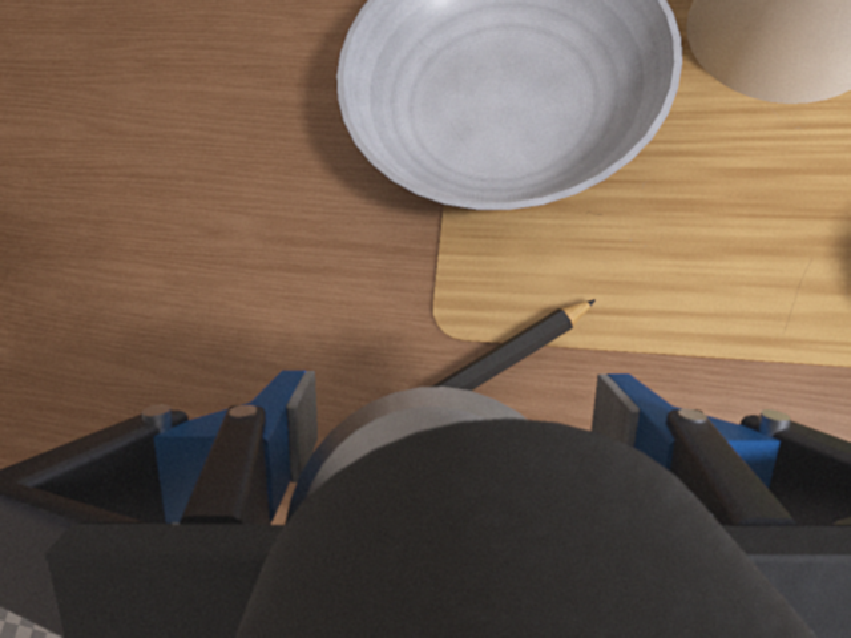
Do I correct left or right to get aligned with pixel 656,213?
Right

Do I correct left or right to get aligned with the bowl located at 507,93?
Right

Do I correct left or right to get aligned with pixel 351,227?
Left

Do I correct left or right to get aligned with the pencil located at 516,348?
Right

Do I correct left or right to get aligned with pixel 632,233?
Right

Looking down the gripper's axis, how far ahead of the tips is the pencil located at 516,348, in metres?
0.090 m

